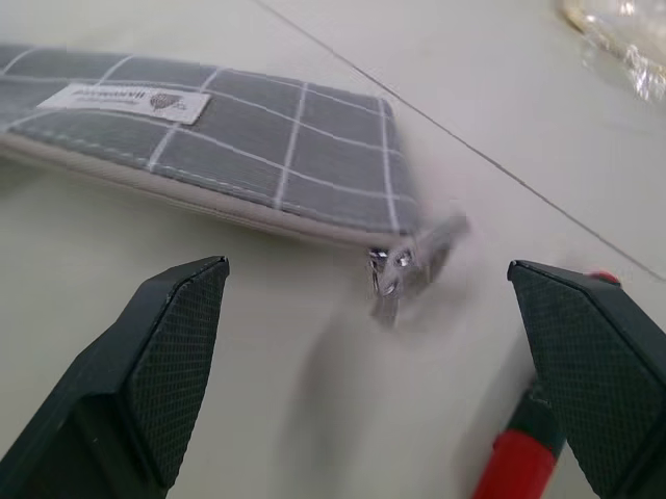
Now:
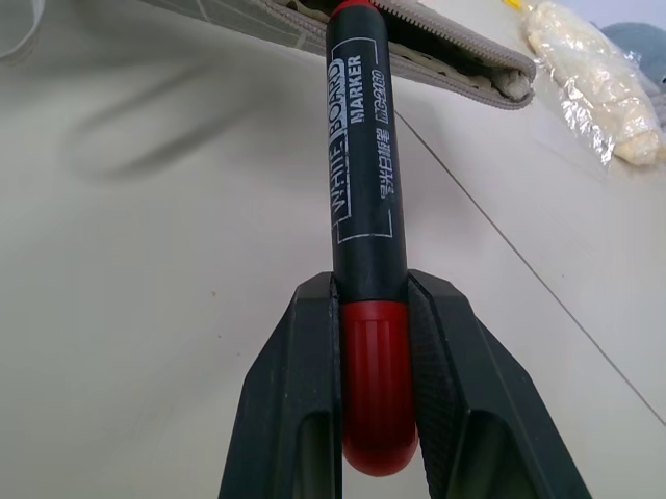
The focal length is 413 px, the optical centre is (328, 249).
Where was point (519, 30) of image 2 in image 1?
[556, 11]
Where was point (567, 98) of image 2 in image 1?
[632, 68]
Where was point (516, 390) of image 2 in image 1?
on the gripper
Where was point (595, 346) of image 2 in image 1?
out of view
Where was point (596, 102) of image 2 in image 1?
out of view
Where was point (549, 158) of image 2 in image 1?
[633, 138]
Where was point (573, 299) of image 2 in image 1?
out of view
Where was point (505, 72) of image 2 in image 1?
moved
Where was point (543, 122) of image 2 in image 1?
[612, 100]
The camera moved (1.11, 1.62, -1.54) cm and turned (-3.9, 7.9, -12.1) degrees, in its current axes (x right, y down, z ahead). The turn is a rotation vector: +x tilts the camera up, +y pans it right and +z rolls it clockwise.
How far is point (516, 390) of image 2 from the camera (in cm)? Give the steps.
Same point in image 1: it moves with the camera, so can't triangulate
Depth ≈ 6.2 cm
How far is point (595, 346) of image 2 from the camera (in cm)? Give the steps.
Same point in image 1: out of view, so can't triangulate
Depth ≈ 23.5 cm
